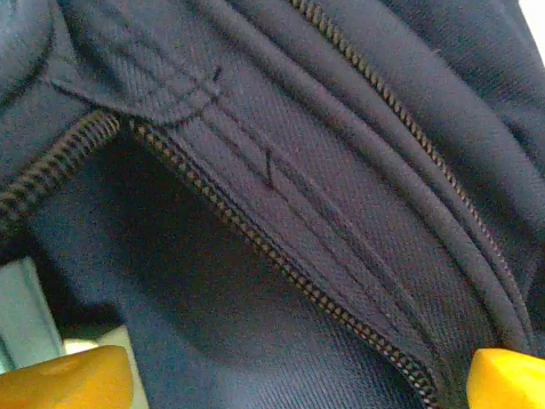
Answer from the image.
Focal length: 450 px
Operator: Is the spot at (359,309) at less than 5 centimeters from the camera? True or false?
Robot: false
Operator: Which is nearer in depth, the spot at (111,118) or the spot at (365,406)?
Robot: the spot at (111,118)
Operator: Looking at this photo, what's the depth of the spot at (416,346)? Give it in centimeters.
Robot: 9.5 centimeters
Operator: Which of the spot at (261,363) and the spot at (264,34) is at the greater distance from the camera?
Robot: the spot at (261,363)
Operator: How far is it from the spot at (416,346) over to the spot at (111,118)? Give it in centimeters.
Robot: 7.7 centimeters
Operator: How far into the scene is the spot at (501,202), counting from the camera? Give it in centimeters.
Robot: 10.9 centimeters
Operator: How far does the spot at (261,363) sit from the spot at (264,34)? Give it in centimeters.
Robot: 8.1 centimeters
